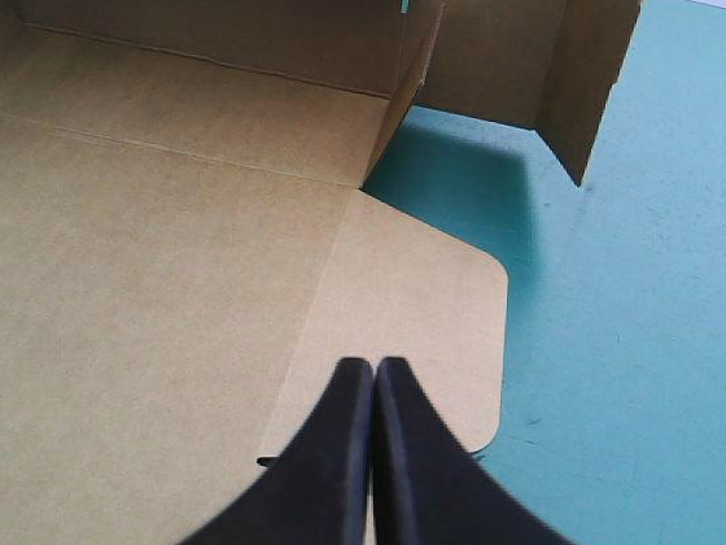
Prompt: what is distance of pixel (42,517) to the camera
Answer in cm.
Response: 24.7 cm.

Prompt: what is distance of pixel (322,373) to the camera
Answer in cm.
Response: 30.0 cm.

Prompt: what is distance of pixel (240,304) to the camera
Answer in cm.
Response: 32.2 cm.

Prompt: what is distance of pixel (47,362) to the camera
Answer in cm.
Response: 29.0 cm.

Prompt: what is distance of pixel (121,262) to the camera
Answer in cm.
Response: 33.2 cm.

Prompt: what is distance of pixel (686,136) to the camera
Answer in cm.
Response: 46.7 cm.

